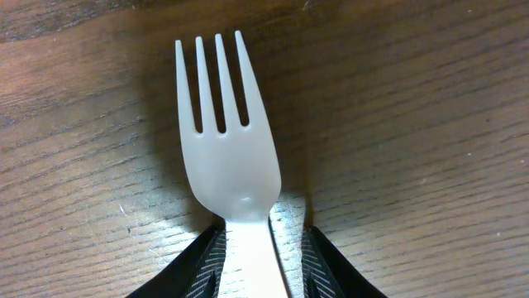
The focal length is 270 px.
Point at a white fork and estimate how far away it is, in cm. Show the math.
Position in the image: (230, 158)
Edge pixels: (188, 177), (277, 159)
Apparent size = sqrt((277 - 188)^2 + (177 - 159)^2) = 91 px
Physical size: about 2.7 cm
Depth = focal length * physical size / apparent size = 270 * 2.7 / 91 = 8.0 cm
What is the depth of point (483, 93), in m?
0.076
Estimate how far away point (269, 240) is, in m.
0.096
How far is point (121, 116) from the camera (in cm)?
7.7
